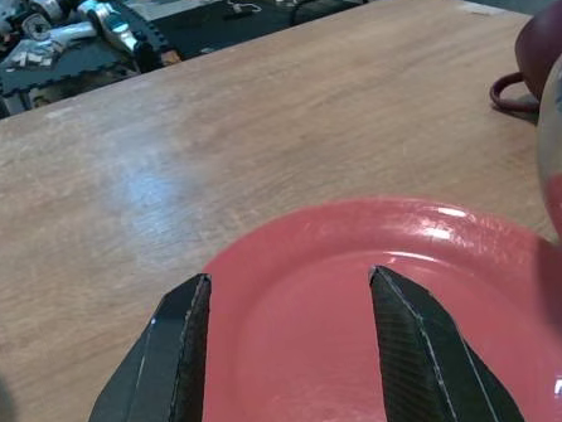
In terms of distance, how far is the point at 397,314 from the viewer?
0.09 meters

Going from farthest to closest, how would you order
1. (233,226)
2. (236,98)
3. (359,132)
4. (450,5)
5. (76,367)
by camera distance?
(450,5), (236,98), (359,132), (233,226), (76,367)

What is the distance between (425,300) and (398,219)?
202 mm

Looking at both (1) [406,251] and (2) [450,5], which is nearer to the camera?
(1) [406,251]

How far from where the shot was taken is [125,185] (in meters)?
0.40

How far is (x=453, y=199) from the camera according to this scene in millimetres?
346

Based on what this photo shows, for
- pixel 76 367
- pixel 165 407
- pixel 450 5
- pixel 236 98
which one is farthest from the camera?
pixel 450 5

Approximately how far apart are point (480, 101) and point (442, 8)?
27.7 cm

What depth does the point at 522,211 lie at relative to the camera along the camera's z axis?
1.087 feet

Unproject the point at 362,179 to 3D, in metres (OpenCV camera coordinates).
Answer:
(0.057, -0.022, 0.370)

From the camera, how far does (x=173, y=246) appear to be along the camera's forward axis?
0.33 metres

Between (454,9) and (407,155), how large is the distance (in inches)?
14.06

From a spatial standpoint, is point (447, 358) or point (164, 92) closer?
point (447, 358)

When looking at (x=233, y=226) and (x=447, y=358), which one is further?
(x=233, y=226)

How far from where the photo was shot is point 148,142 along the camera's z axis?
457 millimetres

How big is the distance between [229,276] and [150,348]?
0.20m

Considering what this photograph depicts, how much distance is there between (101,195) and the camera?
1.281 feet

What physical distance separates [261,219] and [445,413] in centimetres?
27.5

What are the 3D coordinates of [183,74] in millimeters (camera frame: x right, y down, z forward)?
(-114, -157, 588)

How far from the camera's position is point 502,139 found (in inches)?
15.42

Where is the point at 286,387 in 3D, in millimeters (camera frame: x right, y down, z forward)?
(2, 77, 223)

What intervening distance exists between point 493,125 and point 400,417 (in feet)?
1.20

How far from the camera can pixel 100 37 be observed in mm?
1590
